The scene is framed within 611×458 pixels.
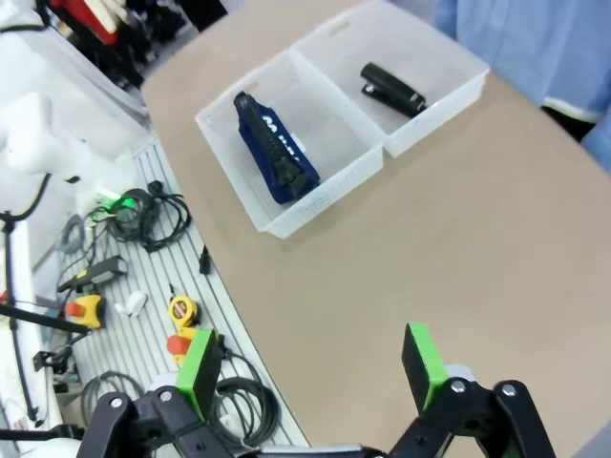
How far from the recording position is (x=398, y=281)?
45.4 cm

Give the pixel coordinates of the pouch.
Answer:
[260, 156]

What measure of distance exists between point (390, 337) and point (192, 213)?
0.406m

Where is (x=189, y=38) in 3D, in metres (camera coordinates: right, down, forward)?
(-1.009, -1.708, 2.561)

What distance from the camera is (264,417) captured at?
55.2 cm

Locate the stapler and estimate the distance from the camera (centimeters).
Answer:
(391,89), 50.2 centimeters

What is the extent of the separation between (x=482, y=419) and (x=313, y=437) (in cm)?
40.3

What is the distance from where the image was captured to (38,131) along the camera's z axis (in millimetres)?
592

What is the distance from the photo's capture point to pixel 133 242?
0.829 metres

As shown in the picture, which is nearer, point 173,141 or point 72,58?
point 173,141

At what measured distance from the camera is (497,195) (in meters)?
0.443

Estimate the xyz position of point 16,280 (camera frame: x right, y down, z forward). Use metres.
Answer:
(-0.933, 0.145, 0.833)

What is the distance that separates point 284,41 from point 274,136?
356 mm

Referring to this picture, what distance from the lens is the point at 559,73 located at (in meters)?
0.409

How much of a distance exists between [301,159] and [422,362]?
46.9cm

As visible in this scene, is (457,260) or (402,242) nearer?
(457,260)

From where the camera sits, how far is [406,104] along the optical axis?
1.650 ft

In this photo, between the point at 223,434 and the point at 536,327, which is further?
the point at 223,434

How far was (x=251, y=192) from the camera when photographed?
1.817 ft
